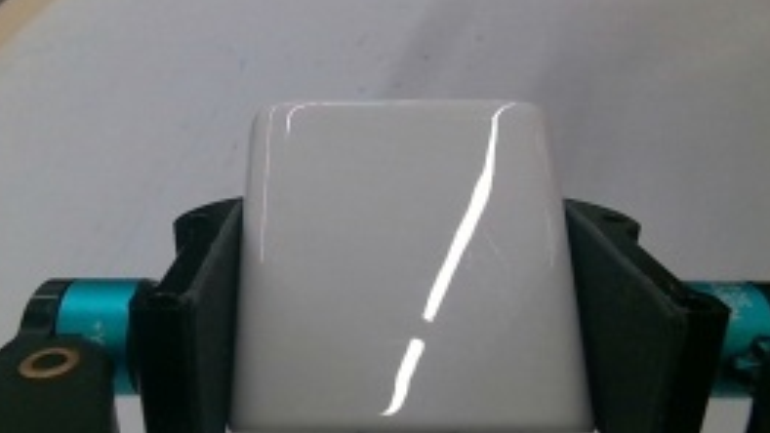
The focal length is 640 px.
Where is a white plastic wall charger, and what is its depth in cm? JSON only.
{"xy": [408, 352], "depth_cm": 9.0}
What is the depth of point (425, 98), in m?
0.35
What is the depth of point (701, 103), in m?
0.31
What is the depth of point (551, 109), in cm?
32.2
